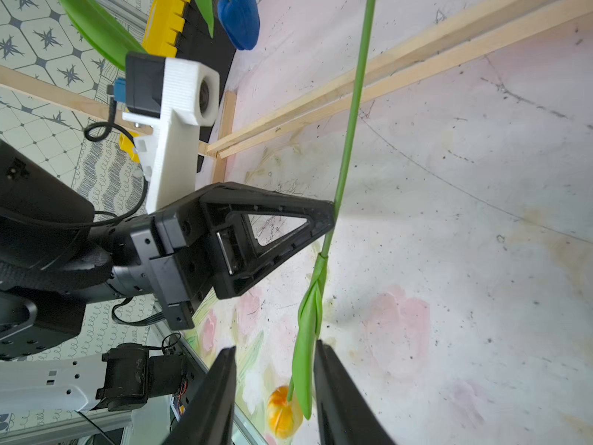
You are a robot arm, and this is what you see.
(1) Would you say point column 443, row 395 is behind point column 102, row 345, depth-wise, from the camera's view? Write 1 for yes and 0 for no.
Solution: 0
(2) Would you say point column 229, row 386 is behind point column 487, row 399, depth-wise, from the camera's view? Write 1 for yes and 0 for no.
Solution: 0
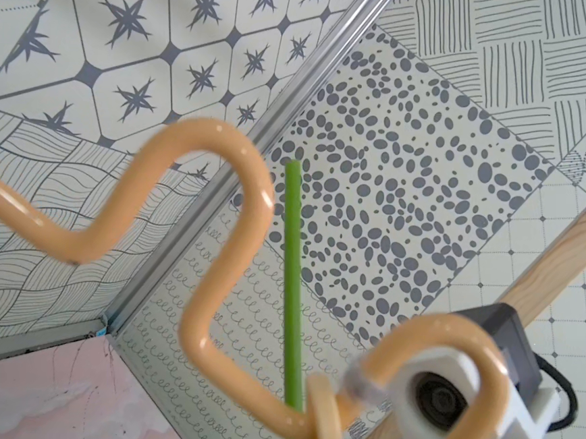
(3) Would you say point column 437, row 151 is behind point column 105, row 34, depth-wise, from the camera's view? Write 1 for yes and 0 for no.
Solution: 1
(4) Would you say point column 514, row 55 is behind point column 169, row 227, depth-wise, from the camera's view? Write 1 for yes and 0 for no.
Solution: 0
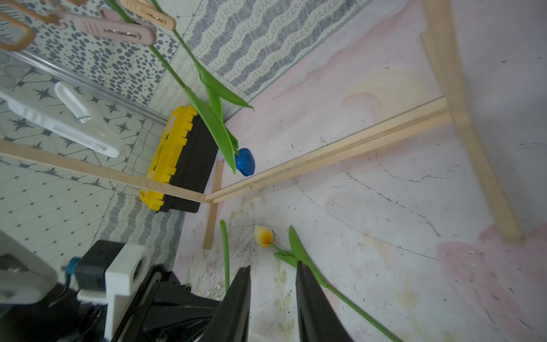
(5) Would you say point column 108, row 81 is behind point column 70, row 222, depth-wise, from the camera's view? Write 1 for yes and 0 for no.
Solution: 1
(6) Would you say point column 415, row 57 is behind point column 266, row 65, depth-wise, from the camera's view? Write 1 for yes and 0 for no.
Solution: 0
